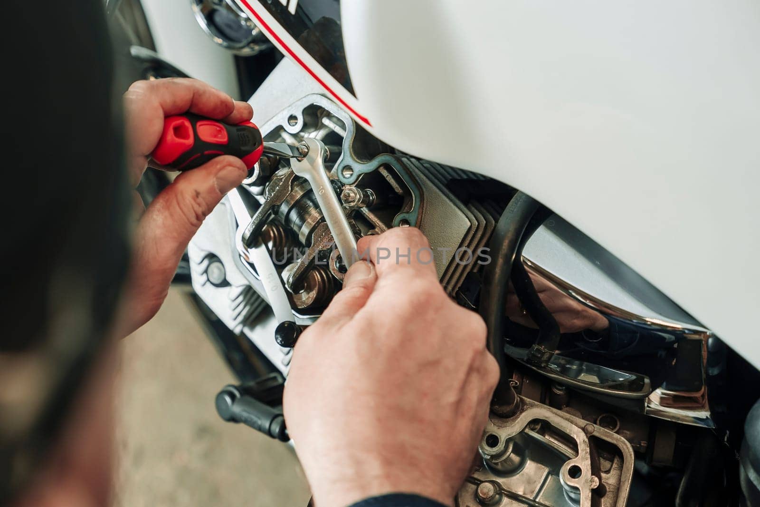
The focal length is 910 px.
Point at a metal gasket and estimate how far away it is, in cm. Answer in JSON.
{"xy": [347, 154], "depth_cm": 56.2}
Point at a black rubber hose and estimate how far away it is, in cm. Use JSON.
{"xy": [502, 271], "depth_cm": 50.4}
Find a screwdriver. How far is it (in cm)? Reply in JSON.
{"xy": [213, 143], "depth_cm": 50.7}
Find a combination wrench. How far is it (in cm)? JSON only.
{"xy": [327, 196], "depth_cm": 53.3}
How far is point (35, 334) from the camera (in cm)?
28.3
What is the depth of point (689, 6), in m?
0.439
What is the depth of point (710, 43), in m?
0.436
